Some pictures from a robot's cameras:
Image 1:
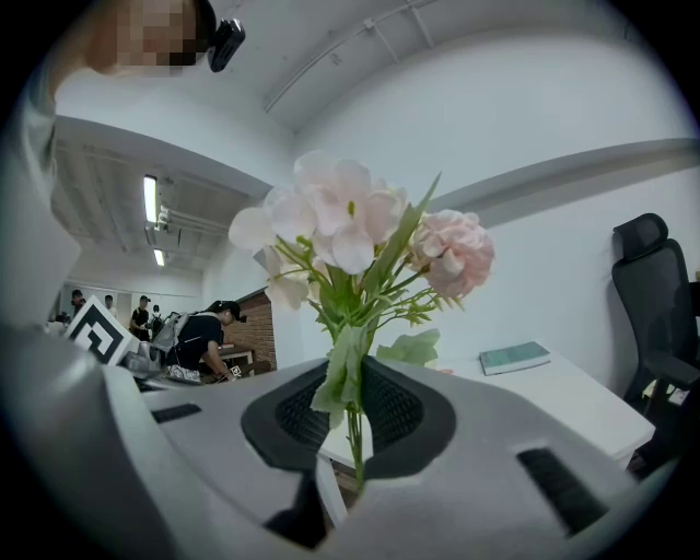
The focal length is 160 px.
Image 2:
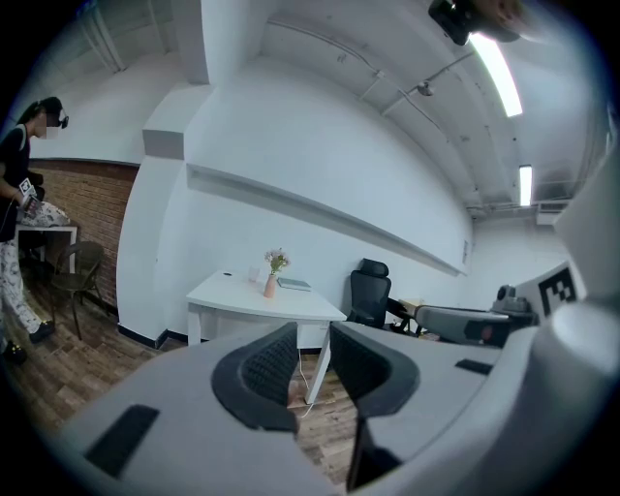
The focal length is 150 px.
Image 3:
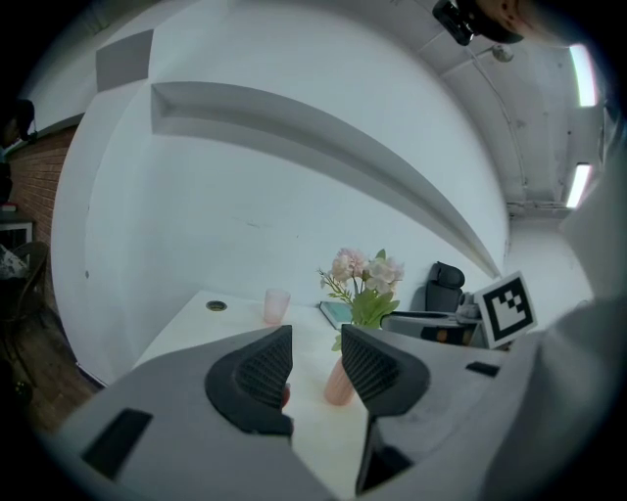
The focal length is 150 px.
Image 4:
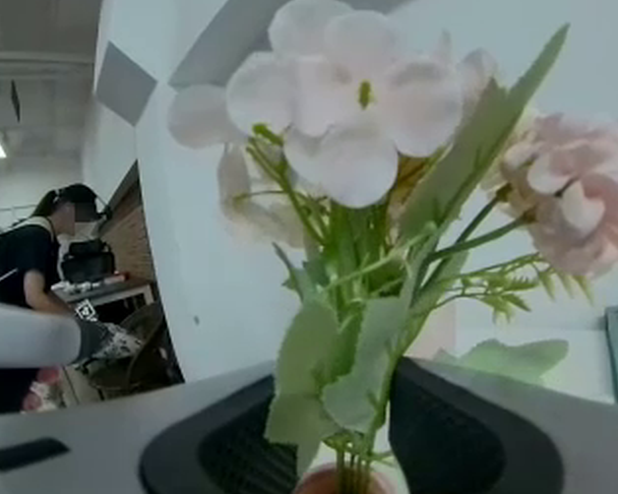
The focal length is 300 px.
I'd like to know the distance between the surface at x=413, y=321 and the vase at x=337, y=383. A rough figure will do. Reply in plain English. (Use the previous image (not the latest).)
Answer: Somewhere around 17 cm.
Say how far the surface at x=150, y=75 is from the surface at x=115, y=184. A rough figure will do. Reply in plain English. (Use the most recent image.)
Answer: 154 cm
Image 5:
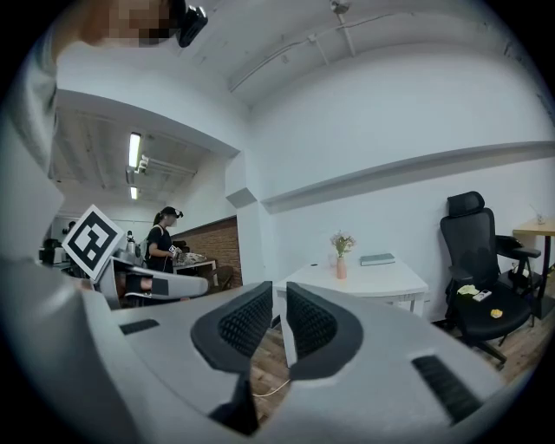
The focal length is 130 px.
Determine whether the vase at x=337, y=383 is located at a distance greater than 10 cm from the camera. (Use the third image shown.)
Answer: yes
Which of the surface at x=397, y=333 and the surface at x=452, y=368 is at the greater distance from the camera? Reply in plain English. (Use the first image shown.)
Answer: the surface at x=397, y=333
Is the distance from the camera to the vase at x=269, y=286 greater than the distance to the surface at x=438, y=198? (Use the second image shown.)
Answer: no
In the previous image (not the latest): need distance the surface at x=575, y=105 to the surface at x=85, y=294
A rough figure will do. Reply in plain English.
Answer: Best guess: 258 cm.
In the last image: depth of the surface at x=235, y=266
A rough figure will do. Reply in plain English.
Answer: Depth: 197 cm.
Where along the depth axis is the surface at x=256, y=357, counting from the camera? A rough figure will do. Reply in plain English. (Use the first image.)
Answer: Approximately 182 cm.
